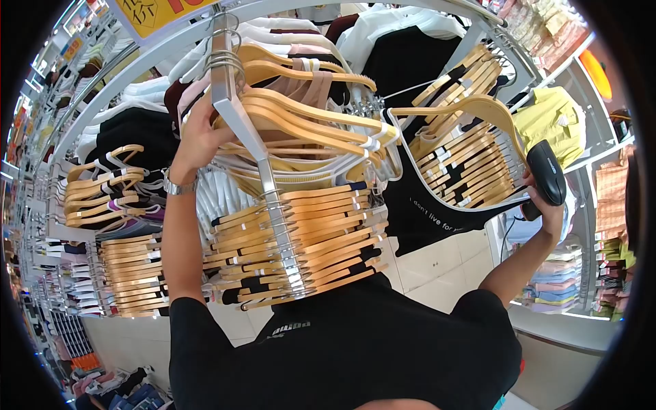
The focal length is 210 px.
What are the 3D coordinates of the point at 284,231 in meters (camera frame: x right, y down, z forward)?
(-0.050, 0.038, 0.282)

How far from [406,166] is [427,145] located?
174 mm

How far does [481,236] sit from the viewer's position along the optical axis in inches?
53.69

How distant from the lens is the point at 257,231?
38.8 cm

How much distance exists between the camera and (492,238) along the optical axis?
1.306m

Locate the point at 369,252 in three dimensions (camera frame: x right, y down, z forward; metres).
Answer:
(0.109, 0.110, 0.454)

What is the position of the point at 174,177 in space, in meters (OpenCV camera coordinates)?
(-0.205, -0.036, 0.241)

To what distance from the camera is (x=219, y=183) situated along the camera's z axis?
2.178ft

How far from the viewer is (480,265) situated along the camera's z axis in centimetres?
130.2

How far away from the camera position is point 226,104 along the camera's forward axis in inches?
6.18

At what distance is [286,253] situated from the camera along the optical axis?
277 millimetres

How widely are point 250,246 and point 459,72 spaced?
0.580 m

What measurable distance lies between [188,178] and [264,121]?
0.444 ft

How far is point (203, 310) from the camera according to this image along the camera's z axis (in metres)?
0.279

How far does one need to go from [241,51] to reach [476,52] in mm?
495

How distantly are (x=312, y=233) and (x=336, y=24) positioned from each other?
0.760m

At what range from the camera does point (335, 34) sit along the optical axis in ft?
2.005
